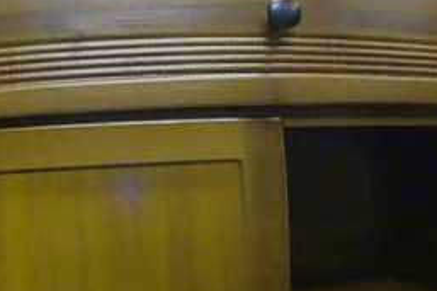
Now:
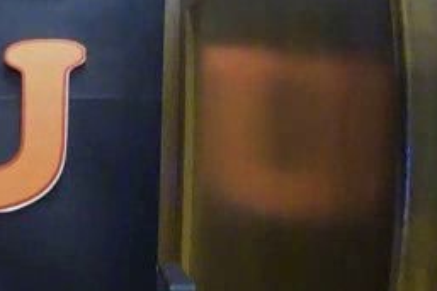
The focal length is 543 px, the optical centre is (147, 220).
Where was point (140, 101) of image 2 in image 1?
out of view
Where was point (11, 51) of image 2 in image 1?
out of view
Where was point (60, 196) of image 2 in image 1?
out of view
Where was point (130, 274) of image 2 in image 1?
out of view
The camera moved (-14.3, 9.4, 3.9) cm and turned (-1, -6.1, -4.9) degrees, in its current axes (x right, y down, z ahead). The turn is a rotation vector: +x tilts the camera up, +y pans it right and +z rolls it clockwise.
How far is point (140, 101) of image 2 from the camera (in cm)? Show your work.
Same point in image 1: out of view, so can't triangulate
Depth by eye ≈ 76.4 cm
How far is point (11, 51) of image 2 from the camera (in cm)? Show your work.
Same point in image 1: out of view, so can't triangulate
Depth by eye ≈ 75.6 cm
